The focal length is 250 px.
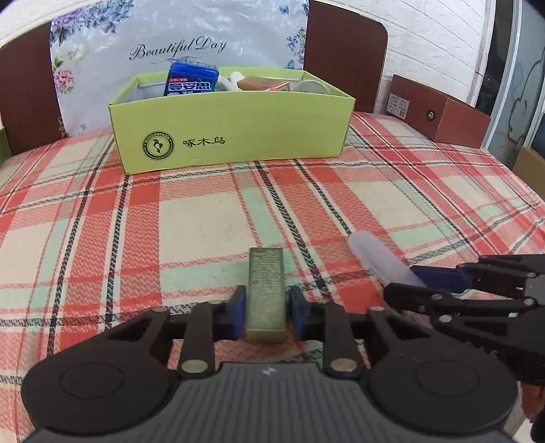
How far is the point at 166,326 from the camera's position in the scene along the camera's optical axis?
8.4 cm

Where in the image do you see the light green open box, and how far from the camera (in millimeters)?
[231,136], 258 millimeters

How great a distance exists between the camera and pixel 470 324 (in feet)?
0.293

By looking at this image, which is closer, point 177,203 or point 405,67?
point 177,203

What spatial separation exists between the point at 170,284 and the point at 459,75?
37.67 inches

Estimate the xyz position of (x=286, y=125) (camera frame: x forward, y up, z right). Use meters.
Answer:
(0.266, 0.117, 0.020)

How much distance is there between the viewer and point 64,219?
0.644 feet

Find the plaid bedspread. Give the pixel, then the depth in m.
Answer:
(204,221), 0.213 m

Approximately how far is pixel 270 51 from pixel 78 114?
1.237 ft

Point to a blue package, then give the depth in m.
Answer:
[191,80], 0.218 m

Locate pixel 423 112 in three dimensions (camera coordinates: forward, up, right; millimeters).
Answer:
(439, 261, 345)

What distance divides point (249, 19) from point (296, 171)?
31.2 centimetres

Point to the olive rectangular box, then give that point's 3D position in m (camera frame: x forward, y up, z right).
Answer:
[266,289], at (0.138, -0.033, -0.001)

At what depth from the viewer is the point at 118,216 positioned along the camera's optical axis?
20.9 cm

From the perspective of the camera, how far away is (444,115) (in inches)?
15.58

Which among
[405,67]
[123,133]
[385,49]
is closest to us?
[123,133]

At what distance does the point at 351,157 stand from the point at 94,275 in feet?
1.095

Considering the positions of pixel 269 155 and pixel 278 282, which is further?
pixel 269 155

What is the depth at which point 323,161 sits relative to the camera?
0.311 meters

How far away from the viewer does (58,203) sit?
0.695 ft

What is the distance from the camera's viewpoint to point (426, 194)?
0.291 meters
